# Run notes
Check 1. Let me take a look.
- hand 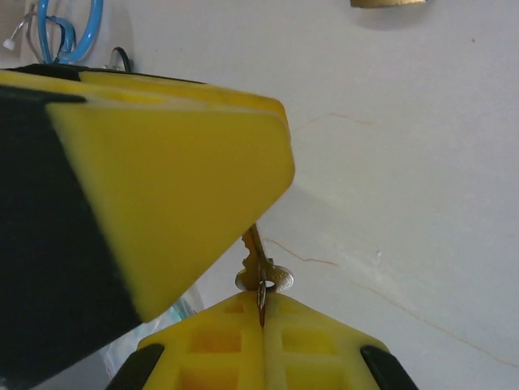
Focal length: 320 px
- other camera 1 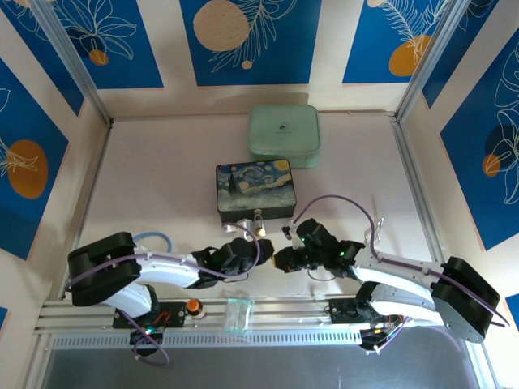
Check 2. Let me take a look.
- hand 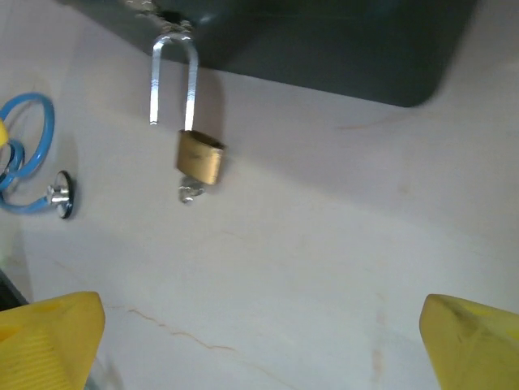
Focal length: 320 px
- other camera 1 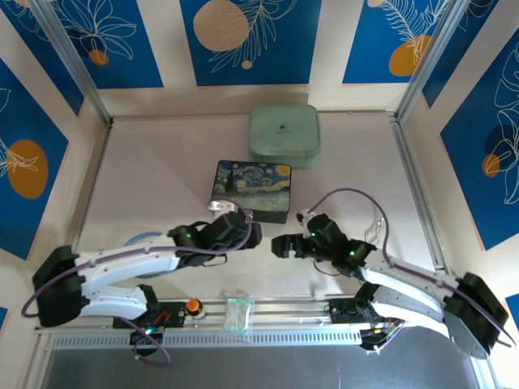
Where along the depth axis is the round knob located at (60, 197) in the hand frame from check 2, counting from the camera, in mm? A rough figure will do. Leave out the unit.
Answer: 292
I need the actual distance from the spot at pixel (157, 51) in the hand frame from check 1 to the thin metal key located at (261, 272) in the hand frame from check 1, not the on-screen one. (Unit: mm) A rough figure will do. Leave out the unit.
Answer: 208
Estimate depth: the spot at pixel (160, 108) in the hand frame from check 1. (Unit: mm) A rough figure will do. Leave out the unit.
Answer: 48
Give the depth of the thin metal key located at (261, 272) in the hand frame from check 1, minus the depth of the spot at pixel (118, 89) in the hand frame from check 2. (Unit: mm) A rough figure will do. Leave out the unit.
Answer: -202
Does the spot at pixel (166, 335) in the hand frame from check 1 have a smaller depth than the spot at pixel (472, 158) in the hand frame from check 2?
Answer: Yes
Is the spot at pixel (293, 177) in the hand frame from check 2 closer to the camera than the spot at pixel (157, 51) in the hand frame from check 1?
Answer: Yes
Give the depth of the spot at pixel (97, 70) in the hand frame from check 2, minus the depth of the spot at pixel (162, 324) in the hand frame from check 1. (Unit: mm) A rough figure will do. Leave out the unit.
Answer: 99
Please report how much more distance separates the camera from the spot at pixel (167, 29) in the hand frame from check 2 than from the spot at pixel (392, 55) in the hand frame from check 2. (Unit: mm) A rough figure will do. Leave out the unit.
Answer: 55
